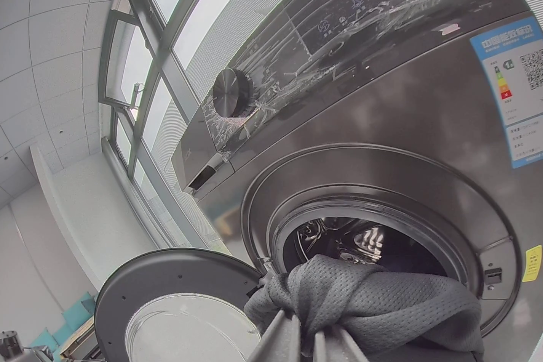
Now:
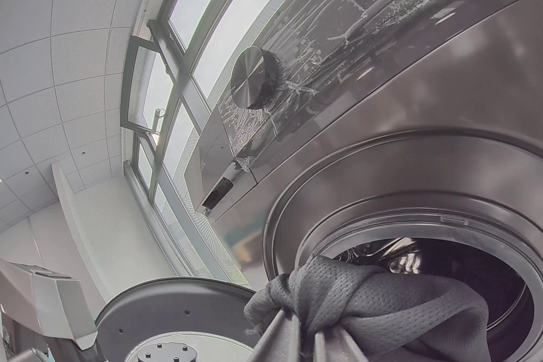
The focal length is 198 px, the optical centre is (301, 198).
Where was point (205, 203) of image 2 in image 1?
[192, 185]
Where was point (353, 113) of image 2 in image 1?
[302, 129]
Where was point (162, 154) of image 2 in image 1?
[141, 129]
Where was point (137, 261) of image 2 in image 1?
[119, 238]
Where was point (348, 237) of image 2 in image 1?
[302, 214]
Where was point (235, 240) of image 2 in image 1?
[216, 214]
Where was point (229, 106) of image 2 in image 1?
[211, 110]
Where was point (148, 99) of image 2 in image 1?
[126, 73]
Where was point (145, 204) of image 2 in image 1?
[124, 179]
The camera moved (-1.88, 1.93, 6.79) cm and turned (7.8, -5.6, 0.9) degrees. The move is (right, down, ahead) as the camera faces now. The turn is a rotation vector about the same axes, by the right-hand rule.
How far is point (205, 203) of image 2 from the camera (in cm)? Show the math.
In image 1: (192, 185)
Lens distortion: too large to triangulate
Estimated depth ≈ 32.7 cm
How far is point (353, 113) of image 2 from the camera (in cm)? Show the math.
In image 1: (302, 129)
Lens distortion: small
With the camera's turn undone = (302, 129) rotated by (-7.8, 5.6, -0.9) degrees = (320, 158)
Shift in y = 158 - 113 = 45 px
Pixels from centre = 158 - 198 = -40 px
Depth = (focal length · move down - pixels from centre · move ahead) / shift = (198 · 1.93 - (-40) · 6.79) / 45 = (382.14 - (-271.6)) / 45 = 653.74 / 45 = 14.5 cm
